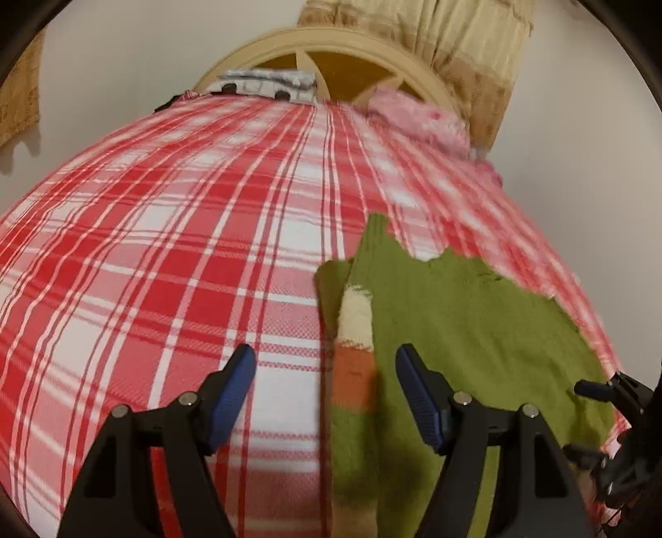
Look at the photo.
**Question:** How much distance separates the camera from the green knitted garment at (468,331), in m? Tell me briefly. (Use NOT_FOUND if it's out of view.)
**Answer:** I'd say 0.190 m.

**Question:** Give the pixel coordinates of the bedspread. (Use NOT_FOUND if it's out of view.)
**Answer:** (166,248)

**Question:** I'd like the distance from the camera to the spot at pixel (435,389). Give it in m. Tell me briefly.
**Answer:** The camera is 0.078 m from the spot at pixel (435,389).

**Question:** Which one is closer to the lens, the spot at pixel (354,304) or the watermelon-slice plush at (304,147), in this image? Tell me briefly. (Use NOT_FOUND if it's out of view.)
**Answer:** NOT_FOUND

